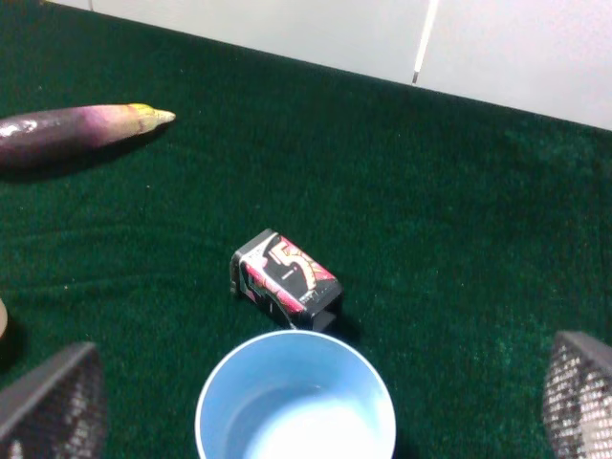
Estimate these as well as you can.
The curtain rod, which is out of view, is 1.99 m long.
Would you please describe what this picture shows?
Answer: A dark purple eggplant, a small black and pink box and a round white container rest on dark green fabric, with pale tiles behind and blurry gripper fingers at the lower edges.
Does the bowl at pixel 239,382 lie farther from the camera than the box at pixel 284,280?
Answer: No.
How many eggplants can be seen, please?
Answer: Just one eggplant
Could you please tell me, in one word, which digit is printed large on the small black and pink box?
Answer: Five
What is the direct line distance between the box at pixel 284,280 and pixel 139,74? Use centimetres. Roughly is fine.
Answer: 35
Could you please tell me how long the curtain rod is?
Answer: The curtain rod is 1.99 m long.
